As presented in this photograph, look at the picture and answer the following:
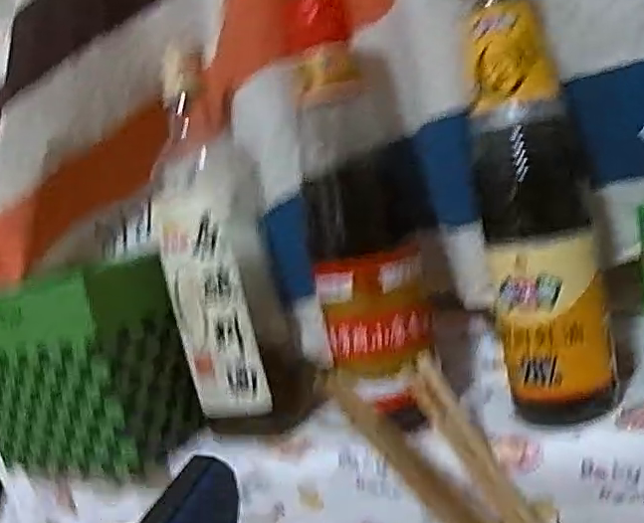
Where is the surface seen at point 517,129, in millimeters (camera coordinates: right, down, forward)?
(90, -64, 274)

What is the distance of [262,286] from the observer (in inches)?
15.05

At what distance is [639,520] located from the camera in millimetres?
253

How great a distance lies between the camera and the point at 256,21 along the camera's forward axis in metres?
0.362

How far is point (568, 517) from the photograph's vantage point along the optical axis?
0.887 ft

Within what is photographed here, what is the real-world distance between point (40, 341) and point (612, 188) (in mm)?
367

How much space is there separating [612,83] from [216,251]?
245 mm

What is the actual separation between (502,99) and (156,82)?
0.286 meters

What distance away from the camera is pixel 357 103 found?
33.5 cm

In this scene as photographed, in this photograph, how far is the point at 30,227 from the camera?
0.471 metres

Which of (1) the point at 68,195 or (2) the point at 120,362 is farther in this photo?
(1) the point at 68,195

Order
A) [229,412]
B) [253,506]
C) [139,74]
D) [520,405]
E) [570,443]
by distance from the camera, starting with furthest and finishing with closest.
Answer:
[139,74], [229,412], [253,506], [520,405], [570,443]

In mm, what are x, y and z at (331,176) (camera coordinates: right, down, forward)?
(5, -47, 337)

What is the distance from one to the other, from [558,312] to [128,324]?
257mm

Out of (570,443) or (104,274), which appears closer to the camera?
(570,443)

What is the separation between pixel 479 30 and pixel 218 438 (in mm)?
297

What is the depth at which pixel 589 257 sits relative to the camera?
0.899 feet

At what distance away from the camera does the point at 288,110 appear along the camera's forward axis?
36.3cm

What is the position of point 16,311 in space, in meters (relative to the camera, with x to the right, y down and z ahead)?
(-0.212, 0.031, 0.377)

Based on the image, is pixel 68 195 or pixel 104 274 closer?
pixel 104 274

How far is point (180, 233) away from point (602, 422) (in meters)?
0.268

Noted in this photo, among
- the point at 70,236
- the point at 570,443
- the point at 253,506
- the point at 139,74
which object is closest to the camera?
the point at 570,443

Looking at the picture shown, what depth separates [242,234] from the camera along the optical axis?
0.370 m
